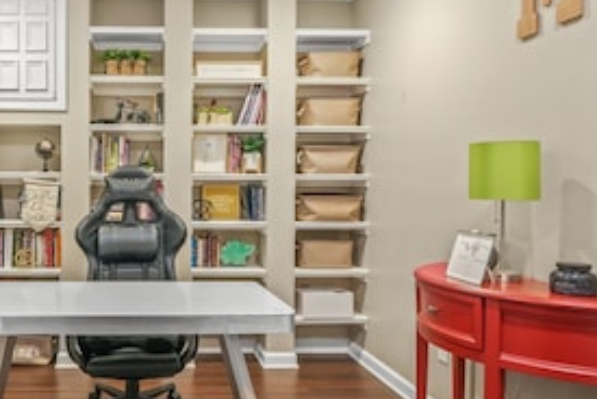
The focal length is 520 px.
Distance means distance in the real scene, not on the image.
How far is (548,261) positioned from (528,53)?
2.82 ft

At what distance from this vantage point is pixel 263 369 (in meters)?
3.64

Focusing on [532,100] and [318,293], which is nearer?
[532,100]

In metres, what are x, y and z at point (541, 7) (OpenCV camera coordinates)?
(0.91, -0.78, 2.44)

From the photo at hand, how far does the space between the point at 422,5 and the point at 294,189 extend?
1.36 metres

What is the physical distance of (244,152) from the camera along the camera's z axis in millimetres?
3719

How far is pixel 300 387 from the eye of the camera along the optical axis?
3.38 m

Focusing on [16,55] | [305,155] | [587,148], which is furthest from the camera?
[305,155]

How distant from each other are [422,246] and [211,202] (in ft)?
4.51

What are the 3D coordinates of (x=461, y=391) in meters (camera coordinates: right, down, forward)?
(0.67, 0.87, 2.68)

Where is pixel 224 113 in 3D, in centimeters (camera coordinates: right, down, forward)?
(-56, -61, 370)

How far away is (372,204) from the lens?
12.7ft

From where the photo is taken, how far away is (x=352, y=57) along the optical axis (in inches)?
156

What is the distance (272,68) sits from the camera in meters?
3.63

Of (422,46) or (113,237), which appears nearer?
(113,237)

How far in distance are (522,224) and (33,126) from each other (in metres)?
2.95

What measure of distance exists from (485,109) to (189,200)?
179 centimetres

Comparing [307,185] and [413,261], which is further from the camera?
[307,185]

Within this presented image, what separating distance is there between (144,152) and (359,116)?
1.57 meters

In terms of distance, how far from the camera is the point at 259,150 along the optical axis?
373 centimetres

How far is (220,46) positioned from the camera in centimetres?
384

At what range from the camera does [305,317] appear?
3739 millimetres

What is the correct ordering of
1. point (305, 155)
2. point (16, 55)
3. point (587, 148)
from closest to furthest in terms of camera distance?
point (587, 148) < point (16, 55) < point (305, 155)
